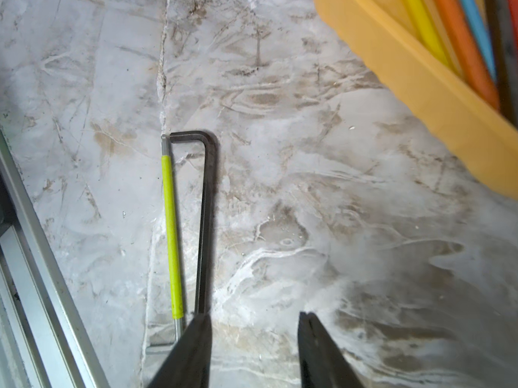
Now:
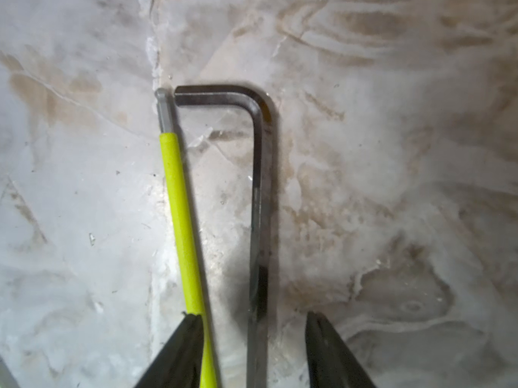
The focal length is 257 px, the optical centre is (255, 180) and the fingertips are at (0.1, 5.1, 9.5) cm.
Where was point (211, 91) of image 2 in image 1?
[186, 134]
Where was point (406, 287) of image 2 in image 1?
[283, 230]
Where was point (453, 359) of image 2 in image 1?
[309, 272]
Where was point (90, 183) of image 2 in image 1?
[126, 184]
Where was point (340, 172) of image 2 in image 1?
[249, 171]
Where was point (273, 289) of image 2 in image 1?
[214, 236]
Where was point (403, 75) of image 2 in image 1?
[278, 121]
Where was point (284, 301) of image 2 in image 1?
[220, 243]
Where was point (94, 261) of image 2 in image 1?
[123, 226]
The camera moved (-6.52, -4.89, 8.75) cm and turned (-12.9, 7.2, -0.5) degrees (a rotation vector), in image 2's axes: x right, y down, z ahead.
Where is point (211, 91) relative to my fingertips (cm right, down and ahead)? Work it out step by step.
In image 1: (186, 134)
Lens distortion: small
With the camera's turn undone = (186, 134) rotated by (12.9, -7.2, 0.5) degrees = (144, 66)
Disparity in x = 144 - 211 = -67 px
Pixels from centre = 144 - 255 = -111 px
Depth = (focal length * move right - pixels from centre * move ahead) / disparity = (257 * (-6.52) - (-111) * 8.75) / (-67) = (-1675.64 - (-971.25)) / (-67) = -704.39 / (-67) = 10.5 cm
Right of the camera: about -1.8 cm
Down from the camera: about -3.4 cm
Offset = (right, down, depth) - fingertips = (-1.8, -3.4, 10.5) - (0.1, 5.1, 9.5) = (-1.9, -8.5, 1.0) cm
Between the fingers? no
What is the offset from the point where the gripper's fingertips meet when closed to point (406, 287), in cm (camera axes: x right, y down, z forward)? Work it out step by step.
In image 1: (283, 230)
Lens distortion: small
With the camera's turn undone = (283, 230) rotated by (12.9, -7.2, 0.5) degrees = (250, 171)
Disparity in x = 250 - 406 = -156 px
Pixels from centre = 250 - 255 = -5 px
Depth = (focal length * move right - pixels from centre * move ahead) / disparity = (257 * (-6.52) - (-5) * 8.75) / (-156) = (-1675.64 - (-43.75)) / (-156) = -1631.89 / (-156) = 10.5 cm
Right of the camera: about 6.2 cm
Down from the camera: about 4.1 cm
Offset = (right, down, depth) - fingertips = (6.2, 4.1, 10.5) - (0.1, 5.1, 9.5) = (6.1, -1.0, 1.0) cm
Between the fingers? no
